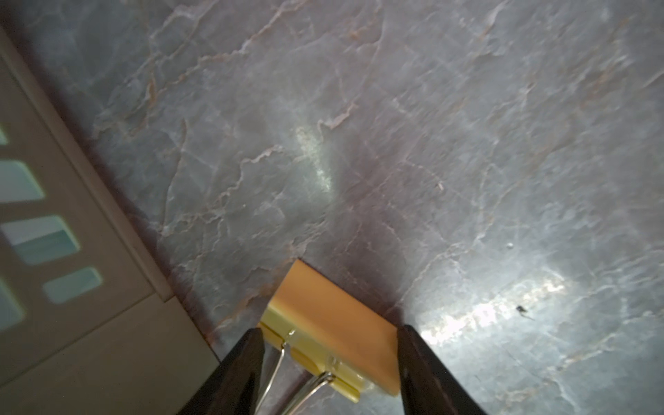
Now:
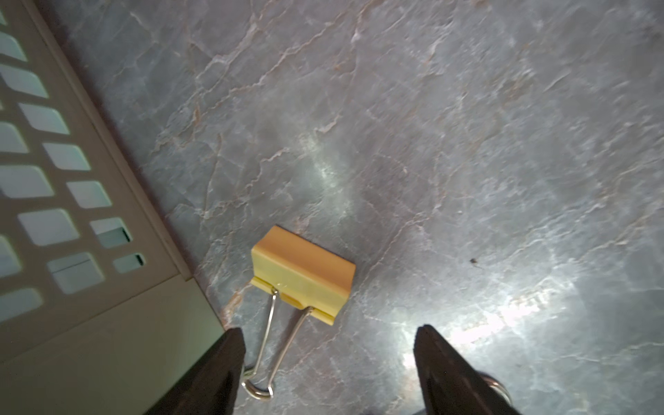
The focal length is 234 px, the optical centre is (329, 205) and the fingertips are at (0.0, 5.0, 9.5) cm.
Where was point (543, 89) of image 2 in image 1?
[640, 84]
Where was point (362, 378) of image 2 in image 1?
out of view
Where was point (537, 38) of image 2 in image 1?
[641, 12]
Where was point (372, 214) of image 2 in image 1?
[392, 241]
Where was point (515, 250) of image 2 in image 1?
[576, 298]
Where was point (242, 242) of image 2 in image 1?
[215, 270]
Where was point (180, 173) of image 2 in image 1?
[129, 172]
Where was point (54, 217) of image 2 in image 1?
out of view
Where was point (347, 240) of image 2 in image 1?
[356, 273]
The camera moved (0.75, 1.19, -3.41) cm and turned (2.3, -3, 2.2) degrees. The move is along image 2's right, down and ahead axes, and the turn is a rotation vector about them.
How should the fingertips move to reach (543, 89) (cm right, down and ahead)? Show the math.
In image 1: (640, 84)
Lens distortion: small
With the camera's turn undone = (640, 84) rotated by (-2.3, 3, -2.2) degrees = (664, 75)
Shift in x = 664 − 543 = 121 px
Pixels from centre = 664 − 329 = 335 px
Depth = (focal length × move right − pixels from centre × move ahead) ÷ shift = (234 × 0.75 − 335 × (-3.41)) ÷ 121 = (175.5 − (-1142.35)) ÷ 121 = 1317.85 ÷ 121 = 10.9 cm
Right of the camera ≈ 10.0 cm
Down from the camera ≈ -5.1 cm
From the fingertips = (right, down, depth) − fingertips = (10.0, -5.1, 10.9) − (0.0, 5.0, 9.5) = (10.0, -10.1, 1.4) cm
Would closing now pinch that exact spot? no
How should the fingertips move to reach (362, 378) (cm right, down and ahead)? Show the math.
In image 1: out of view, so can't triangulate
Depth by eye ≈ 13.5 cm
Right of the camera ≈ 1.9 cm
Down from the camera ≈ 9.4 cm
From the fingertips = (right, down, depth) − fingertips = (1.9, 9.4, 13.5) − (0.0, 5.0, 9.5) = (1.9, 4.4, 4.0) cm
Would closing now pinch that exact spot? no
